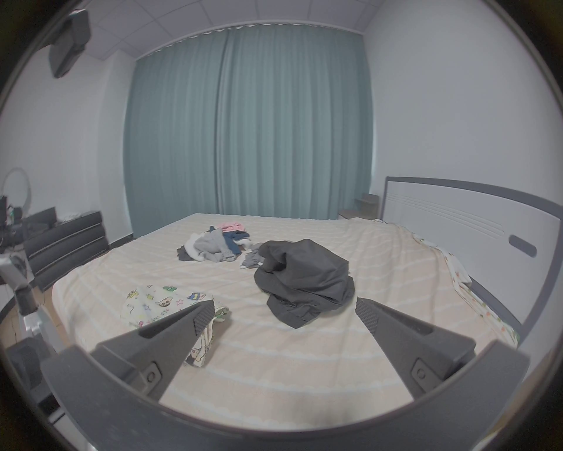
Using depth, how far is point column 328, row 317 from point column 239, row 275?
About 0.35 metres
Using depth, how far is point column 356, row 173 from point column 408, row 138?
About 0.72 metres
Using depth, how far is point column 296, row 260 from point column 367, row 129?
About 1.83 metres
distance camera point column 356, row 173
About 1.57 metres
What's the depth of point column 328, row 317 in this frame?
About 0.37 metres
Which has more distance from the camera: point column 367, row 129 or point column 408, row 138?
Point column 367, row 129
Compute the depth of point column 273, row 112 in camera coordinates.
About 1.36 metres
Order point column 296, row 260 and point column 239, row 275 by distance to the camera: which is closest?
Point column 296, row 260
